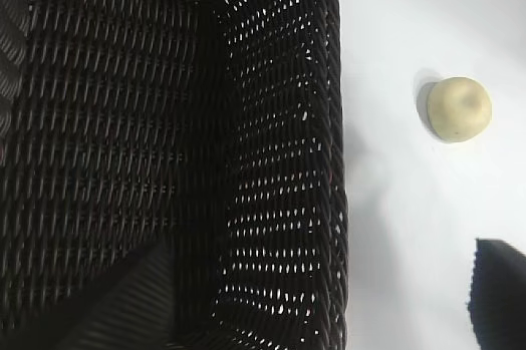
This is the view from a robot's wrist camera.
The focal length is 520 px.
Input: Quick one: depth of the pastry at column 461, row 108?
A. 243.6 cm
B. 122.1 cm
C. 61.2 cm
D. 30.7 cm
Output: C
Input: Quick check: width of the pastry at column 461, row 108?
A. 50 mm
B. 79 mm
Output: B
